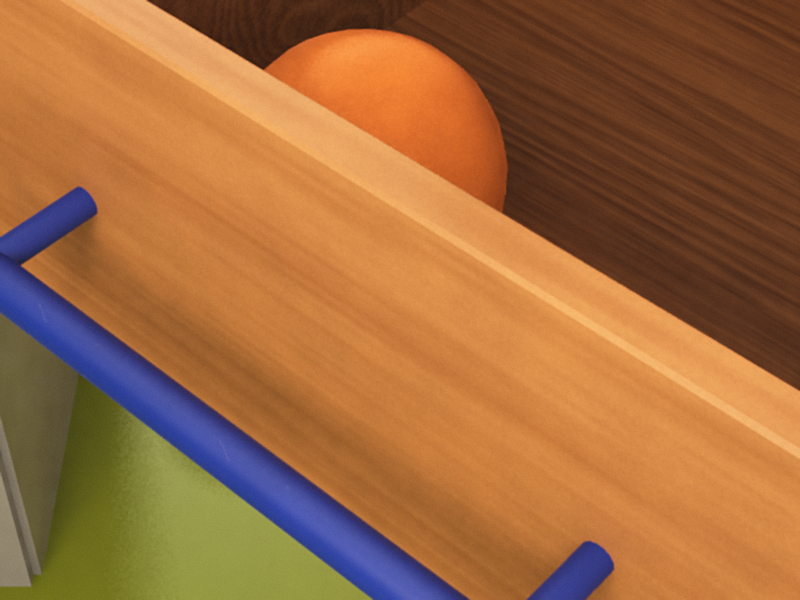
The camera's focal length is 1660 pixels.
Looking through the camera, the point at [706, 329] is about 44.2 centimeters away.
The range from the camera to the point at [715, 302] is 44.8 centimeters.
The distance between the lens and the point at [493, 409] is 31.7 centimeters.
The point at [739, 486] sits 27.7 centimeters from the camera.
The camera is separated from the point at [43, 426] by 72.7 centimeters.
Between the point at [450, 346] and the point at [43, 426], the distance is 44.7 centimeters.
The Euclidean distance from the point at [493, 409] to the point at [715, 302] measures 14.9 centimeters.
